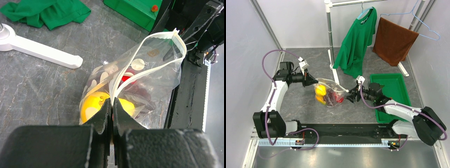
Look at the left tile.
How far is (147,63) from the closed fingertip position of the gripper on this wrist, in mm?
119

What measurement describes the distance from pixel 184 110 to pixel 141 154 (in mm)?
464

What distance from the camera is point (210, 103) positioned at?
0.486 metres

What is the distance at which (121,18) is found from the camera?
1.589 feet

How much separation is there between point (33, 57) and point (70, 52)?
9.0 cm

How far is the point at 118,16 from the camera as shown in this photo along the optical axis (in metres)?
0.481

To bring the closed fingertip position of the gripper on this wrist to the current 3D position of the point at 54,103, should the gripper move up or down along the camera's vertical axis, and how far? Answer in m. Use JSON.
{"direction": "down", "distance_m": 0.024}

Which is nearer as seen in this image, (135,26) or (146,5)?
(135,26)

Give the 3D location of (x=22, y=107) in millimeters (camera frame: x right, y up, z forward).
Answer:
(-197, -49, 292)

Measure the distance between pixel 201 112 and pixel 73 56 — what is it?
0.444 m

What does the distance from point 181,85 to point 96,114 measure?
0.440 meters

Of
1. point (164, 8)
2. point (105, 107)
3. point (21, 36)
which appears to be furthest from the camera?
point (21, 36)

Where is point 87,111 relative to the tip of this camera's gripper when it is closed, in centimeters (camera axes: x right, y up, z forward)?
(-3.8, -2.3, 6.1)

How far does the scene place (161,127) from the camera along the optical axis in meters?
0.390

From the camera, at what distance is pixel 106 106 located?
0.401 ft

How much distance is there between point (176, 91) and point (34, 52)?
1.406ft

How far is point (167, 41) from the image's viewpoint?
0.227 meters

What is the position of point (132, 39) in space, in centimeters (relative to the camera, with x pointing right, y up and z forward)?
(6.4, 15.2, 46.6)

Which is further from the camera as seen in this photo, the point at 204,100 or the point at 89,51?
the point at 204,100

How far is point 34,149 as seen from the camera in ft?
0.105

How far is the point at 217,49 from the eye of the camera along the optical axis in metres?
0.623

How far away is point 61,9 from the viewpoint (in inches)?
15.10

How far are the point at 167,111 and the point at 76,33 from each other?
36.0 centimetres

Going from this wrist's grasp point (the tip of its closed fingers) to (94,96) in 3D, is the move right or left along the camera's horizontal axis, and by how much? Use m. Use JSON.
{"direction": "left", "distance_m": 0.029}

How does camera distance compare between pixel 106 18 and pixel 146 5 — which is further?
pixel 146 5

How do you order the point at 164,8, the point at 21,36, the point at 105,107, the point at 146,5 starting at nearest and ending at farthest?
1. the point at 105,107
2. the point at 164,8
3. the point at 21,36
4. the point at 146,5

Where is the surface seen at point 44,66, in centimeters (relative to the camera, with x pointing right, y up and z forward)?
(-17.2, 4.4, 33.6)
